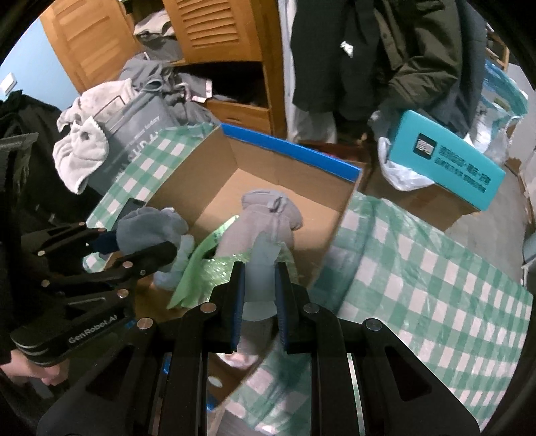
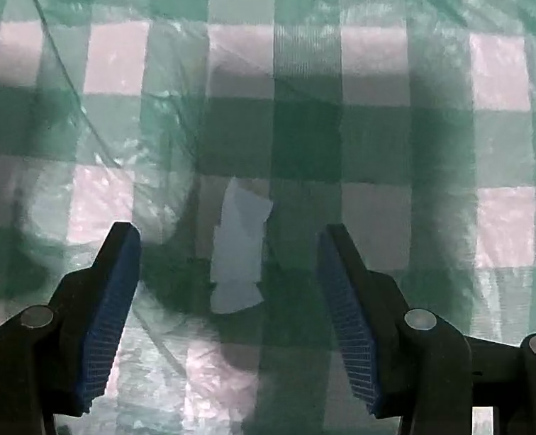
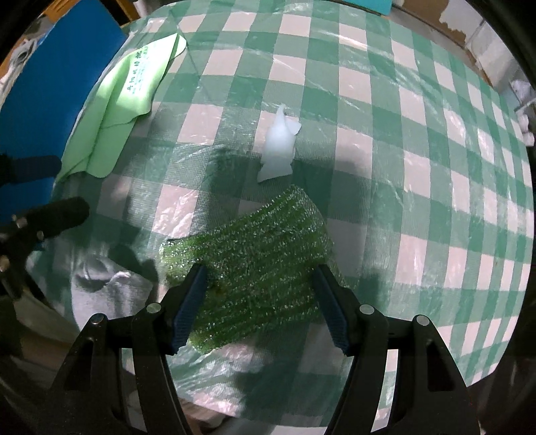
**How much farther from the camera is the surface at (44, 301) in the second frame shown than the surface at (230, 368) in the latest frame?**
7.3 cm

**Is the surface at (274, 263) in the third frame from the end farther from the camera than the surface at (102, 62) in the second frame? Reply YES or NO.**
NO

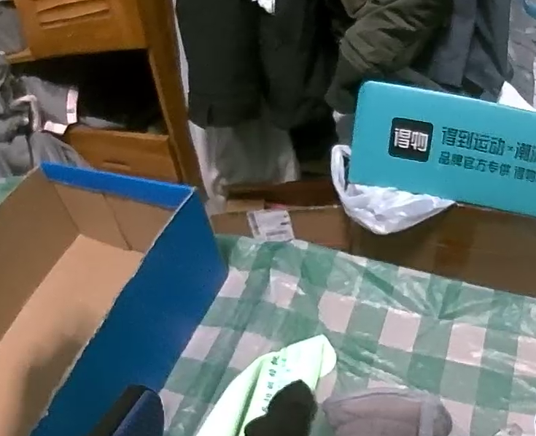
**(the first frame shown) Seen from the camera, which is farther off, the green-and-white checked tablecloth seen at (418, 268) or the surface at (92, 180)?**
the surface at (92, 180)

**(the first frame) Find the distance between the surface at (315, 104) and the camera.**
46.3 cm

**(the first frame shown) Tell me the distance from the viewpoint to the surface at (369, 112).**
44.0 cm

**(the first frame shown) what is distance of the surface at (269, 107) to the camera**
71.0 cm

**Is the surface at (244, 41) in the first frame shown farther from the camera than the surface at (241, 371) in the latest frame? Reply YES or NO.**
YES

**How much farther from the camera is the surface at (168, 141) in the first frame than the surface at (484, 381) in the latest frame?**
16.4 cm

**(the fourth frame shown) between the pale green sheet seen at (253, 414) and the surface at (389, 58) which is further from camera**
the surface at (389, 58)

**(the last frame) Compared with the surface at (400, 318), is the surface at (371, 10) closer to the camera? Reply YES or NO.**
NO

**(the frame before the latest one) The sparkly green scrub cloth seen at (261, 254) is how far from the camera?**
12.1 cm

